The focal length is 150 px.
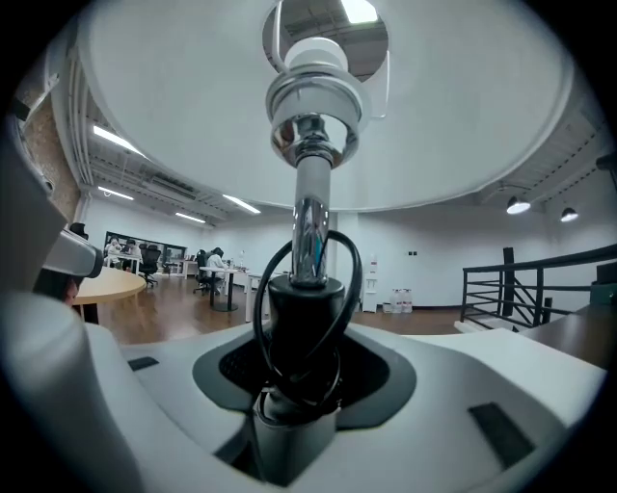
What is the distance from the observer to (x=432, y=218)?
2939mm

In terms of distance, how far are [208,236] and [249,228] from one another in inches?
93.03

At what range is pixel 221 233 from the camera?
5.47 meters

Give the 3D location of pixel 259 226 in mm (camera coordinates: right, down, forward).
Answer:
(-1621, -610, 4826)

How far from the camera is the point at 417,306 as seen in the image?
2772 millimetres

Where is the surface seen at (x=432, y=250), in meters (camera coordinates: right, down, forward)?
(3.001, 0.151, 2.856)

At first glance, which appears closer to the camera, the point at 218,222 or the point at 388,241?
the point at 388,241

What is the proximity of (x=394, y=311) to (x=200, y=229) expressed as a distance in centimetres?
736.9

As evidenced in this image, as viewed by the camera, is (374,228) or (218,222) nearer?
(374,228)

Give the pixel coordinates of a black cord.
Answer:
(356, 276)

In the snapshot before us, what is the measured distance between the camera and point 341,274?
11.279 feet

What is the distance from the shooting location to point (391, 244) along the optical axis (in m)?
3.25

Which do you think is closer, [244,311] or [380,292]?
[244,311]

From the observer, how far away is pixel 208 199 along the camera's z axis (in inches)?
172.32

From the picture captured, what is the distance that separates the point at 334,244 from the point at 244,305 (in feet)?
8.68

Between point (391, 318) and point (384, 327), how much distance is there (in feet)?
1.89

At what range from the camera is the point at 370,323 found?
7.382ft

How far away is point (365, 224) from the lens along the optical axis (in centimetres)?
354.4
